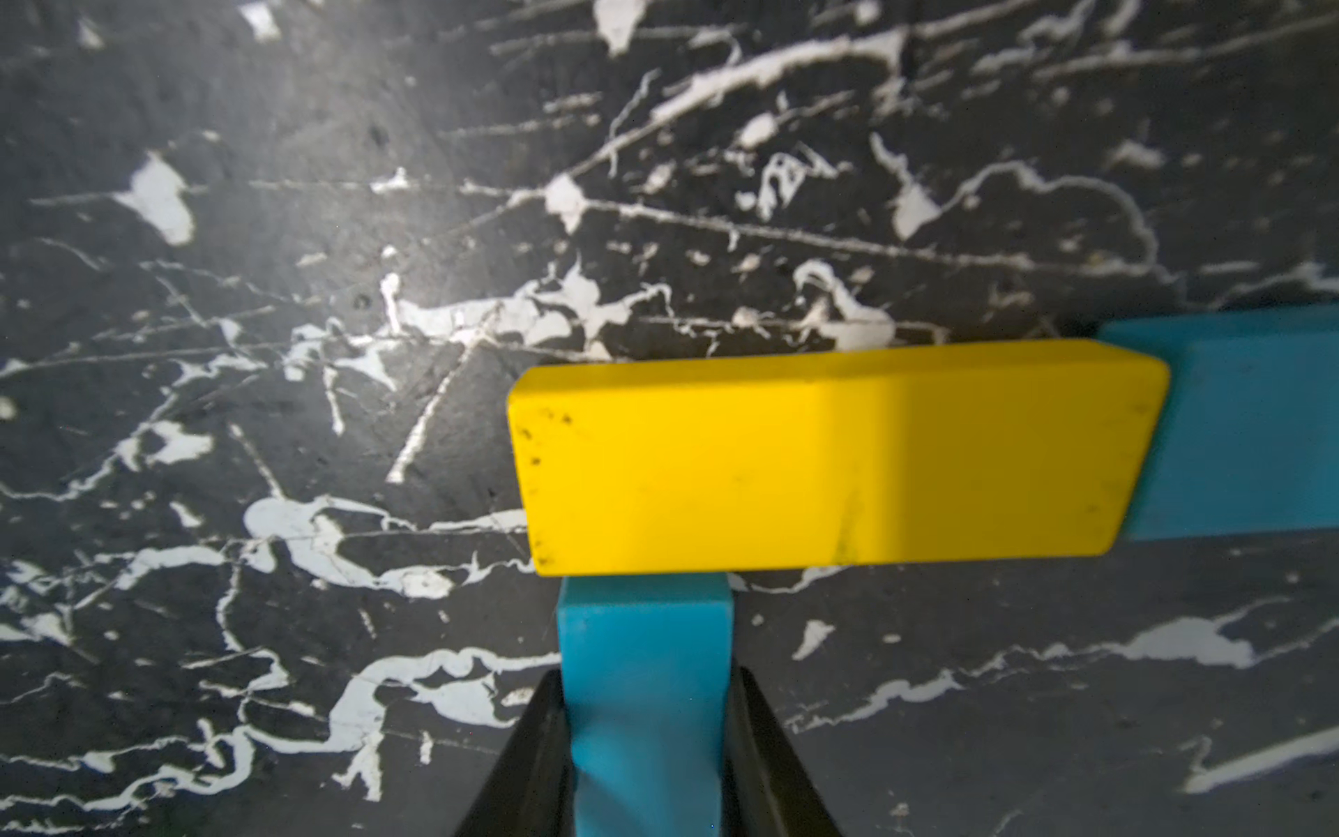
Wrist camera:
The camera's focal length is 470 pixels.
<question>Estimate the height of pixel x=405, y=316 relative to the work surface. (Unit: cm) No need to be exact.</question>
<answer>~0 centimetres</answer>
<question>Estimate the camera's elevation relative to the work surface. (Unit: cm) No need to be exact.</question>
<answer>~8 centimetres</answer>
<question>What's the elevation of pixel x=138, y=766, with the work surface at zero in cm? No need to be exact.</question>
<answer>~0 centimetres</answer>
